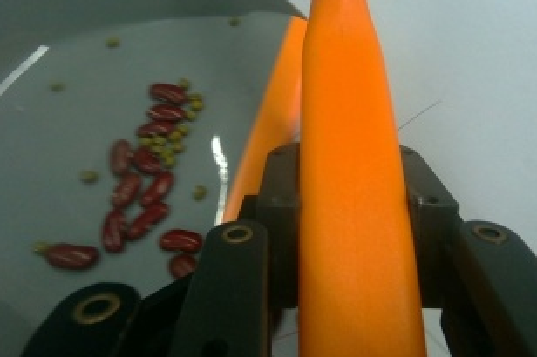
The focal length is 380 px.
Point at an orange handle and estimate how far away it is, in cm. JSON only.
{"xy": [360, 289], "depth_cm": 6.9}
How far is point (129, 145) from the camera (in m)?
0.160
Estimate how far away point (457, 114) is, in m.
0.175
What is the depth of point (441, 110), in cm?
17.5
